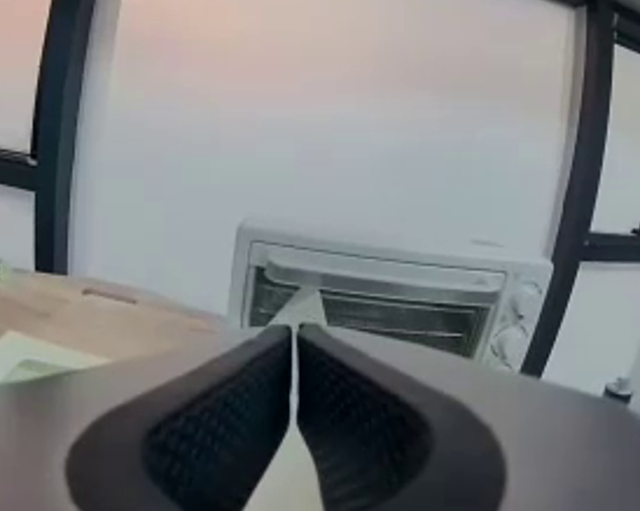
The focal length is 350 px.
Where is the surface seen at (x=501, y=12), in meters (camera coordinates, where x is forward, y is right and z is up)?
(0.838, 0.581, 0.703)

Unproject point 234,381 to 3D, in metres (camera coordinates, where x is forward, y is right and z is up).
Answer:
(0.083, -0.019, -0.030)

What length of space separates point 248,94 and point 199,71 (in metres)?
0.16

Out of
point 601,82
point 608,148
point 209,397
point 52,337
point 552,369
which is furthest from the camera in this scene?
point 552,369

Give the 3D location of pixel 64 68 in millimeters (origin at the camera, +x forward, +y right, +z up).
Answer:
(710, -698, 463)

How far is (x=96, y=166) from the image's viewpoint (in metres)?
0.90

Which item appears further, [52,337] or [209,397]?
[52,337]

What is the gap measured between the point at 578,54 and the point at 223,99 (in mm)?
1164

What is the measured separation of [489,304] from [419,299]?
0.325 feet

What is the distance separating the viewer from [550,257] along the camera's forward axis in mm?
1138

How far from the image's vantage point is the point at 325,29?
0.82m

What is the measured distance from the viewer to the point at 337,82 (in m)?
0.88

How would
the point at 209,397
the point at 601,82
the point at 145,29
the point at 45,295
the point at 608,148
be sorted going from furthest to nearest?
the point at 608,148 → the point at 601,82 → the point at 145,29 → the point at 45,295 → the point at 209,397

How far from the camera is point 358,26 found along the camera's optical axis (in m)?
0.82

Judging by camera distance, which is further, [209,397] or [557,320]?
[557,320]

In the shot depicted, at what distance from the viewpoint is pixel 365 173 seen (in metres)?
0.98

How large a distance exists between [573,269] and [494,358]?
0.89 m

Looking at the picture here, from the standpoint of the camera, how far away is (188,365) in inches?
3.29

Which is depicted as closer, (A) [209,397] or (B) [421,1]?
(A) [209,397]

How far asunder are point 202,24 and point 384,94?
1.824 ft

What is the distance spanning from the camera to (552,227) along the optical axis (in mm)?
1112

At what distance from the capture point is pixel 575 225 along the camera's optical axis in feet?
3.40

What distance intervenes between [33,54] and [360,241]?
1104 mm
